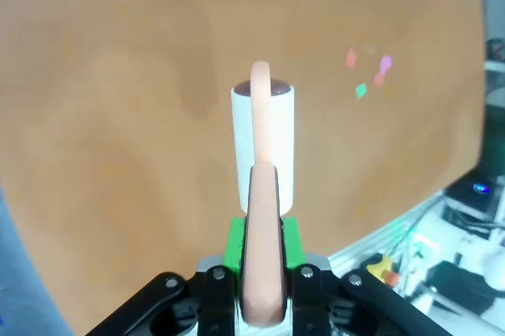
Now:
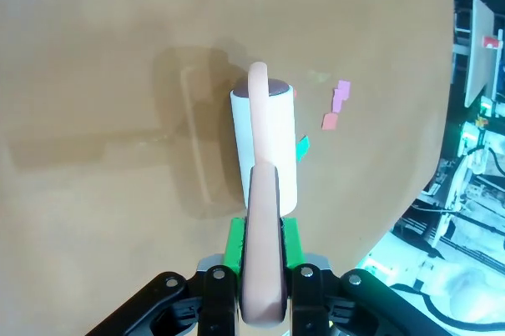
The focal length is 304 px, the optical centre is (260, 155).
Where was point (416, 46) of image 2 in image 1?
[443, 47]
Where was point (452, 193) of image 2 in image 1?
[502, 209]
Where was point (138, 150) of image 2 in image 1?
[279, 64]
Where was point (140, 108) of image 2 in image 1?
[283, 45]
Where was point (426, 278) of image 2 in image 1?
[465, 251]
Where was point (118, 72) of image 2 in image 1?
[275, 27]
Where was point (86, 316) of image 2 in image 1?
[232, 152]
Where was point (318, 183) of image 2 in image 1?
[370, 118]
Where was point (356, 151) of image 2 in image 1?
[396, 107]
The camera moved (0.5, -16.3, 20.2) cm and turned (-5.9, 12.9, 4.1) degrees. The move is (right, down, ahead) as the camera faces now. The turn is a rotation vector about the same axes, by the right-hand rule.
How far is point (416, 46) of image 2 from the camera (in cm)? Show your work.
Match in image 1: (443, 47)
Lens distortion: too large to triangulate
Depth by eye ~ 45.2 cm
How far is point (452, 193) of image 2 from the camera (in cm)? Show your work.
Match in image 1: (502, 209)
Lens distortion: too large to triangulate
Depth by eye ~ 166.3 cm
